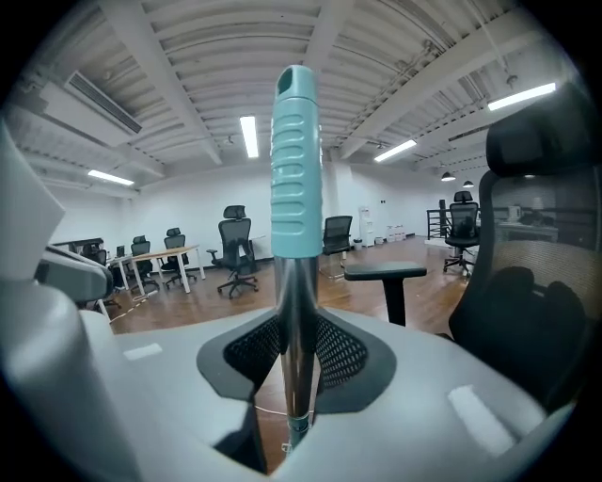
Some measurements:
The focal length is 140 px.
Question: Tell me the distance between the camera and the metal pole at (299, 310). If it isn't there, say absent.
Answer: 0.08 metres

